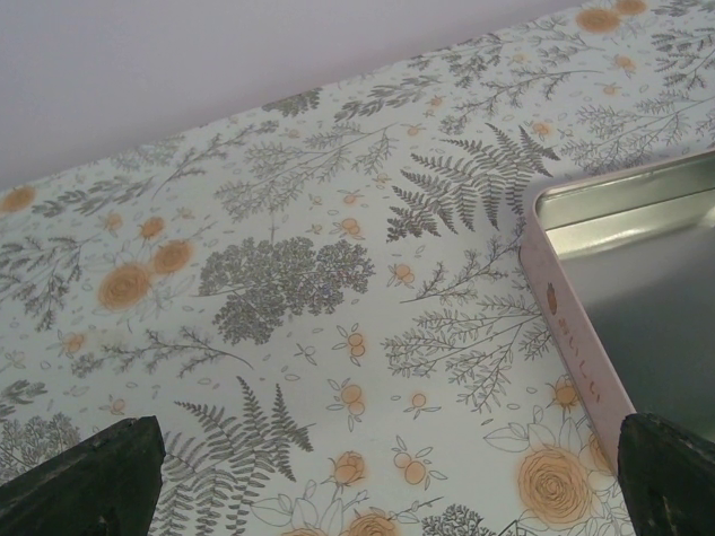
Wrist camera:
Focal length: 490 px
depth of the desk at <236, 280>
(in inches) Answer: 14.5 inches
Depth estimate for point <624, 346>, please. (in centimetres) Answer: 30.2 centimetres
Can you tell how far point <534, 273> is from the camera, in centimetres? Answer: 31.3 centimetres
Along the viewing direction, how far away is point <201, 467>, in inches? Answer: 11.8 inches
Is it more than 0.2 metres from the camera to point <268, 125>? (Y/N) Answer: Y
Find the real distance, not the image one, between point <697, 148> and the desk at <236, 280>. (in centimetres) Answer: 37.2 centimetres
